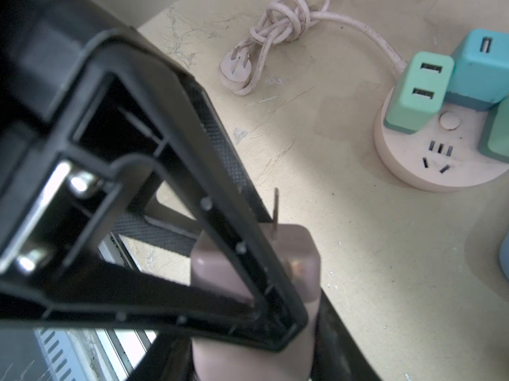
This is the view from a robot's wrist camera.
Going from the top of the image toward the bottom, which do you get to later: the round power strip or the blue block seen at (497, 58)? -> the round power strip
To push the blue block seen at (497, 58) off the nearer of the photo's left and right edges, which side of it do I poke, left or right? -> left
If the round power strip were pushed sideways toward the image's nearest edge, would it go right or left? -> right
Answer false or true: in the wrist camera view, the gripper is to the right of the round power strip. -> false
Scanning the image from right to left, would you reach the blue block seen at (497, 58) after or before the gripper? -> before
